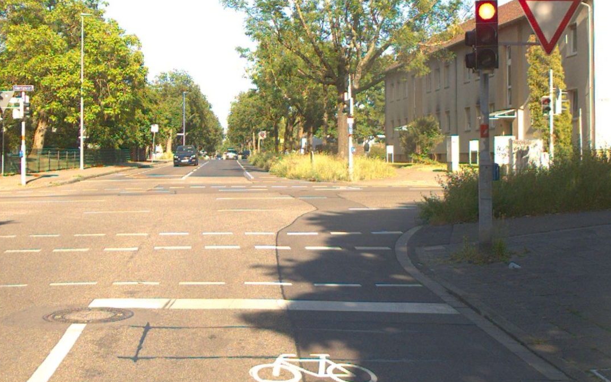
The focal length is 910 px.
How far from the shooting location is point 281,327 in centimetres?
765

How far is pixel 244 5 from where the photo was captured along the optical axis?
4008cm

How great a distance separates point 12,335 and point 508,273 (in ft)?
18.4

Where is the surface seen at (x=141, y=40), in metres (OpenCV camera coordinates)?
(-9.79, -8.57, 53.84)

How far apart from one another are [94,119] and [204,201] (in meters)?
31.6

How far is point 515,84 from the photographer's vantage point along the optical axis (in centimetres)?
4717

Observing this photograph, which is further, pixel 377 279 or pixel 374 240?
pixel 374 240

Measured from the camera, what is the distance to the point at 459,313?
8.52 m

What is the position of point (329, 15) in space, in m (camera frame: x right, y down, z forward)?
(1.10, -7.58, 41.17)

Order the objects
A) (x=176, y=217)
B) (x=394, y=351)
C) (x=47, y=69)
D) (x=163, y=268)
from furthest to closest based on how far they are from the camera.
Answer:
(x=47, y=69), (x=176, y=217), (x=163, y=268), (x=394, y=351)

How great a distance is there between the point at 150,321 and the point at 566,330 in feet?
11.2

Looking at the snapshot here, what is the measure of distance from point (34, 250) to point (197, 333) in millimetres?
6513

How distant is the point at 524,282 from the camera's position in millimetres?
9878

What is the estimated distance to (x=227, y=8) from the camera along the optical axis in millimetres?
39998

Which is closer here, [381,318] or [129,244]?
[381,318]

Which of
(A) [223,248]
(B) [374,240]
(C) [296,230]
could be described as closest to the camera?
(A) [223,248]

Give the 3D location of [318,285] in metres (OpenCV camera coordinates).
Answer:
(0.13, 0.96, 9.83)

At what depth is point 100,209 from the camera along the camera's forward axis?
20.8 metres

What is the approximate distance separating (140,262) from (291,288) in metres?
2.67

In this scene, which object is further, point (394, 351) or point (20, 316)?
point (20, 316)

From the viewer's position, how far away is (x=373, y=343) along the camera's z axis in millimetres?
7084

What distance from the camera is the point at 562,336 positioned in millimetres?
7347

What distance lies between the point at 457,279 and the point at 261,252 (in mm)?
3221
